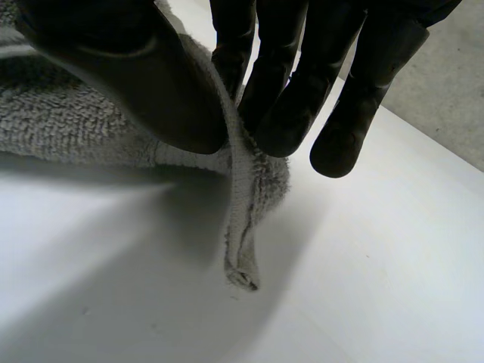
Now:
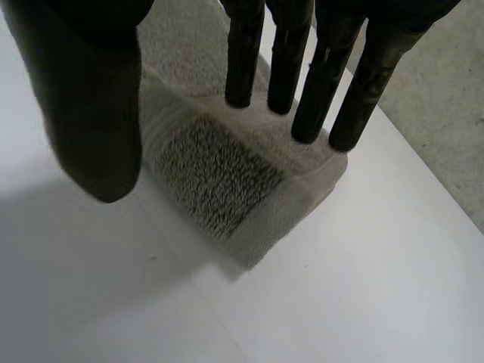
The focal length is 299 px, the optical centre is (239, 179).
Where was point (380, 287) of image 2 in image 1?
[445, 265]
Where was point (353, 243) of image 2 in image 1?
[403, 228]
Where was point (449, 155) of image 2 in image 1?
[465, 132]
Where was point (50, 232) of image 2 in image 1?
[135, 256]
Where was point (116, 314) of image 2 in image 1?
[212, 321]
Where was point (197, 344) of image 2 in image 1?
[291, 340]
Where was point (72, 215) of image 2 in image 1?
[149, 240]
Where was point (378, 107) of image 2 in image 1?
[381, 105]
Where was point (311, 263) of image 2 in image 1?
[370, 252]
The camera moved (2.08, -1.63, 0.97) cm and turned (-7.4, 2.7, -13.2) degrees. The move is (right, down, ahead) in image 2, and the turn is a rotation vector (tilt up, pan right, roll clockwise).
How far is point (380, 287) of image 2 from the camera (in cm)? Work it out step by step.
Match in image 1: (445, 265)
Lens distortion: small
Corrected for the turn = (445, 265) rotated by (7.4, -2.7, 13.2) degrees = (399, 263)
Parallax in y = 263 - 287 = -24 px
Pixels from centre = 263 - 179 = 84 px
Depth = (focal length * move down - pixels from centre * move ahead) / parallax = (299 * (-1.63) - 84 * 0.97) / (-24) = (-487.37 - 81.48) / (-24) = -568.85 / (-24) = 23.7 cm
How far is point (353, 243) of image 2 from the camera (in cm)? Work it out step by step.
Match in image 1: (403, 228)
Lens distortion: small
Corrected for the turn = (403, 228) rotated by (7.4, -2.7, 13.2) degrees = (372, 221)
Parallax in y = 221 - 243 = -22 px
Pixels from centre = 221 - 179 = 42 px
Depth = (focal length * move down - pixels from centre * move ahead) / parallax = (299 * (-1.63) - 42 * 0.97) / (-22) = (-487.37 - 40.74) / (-22) = -528.11 / (-22) = 24.0 cm
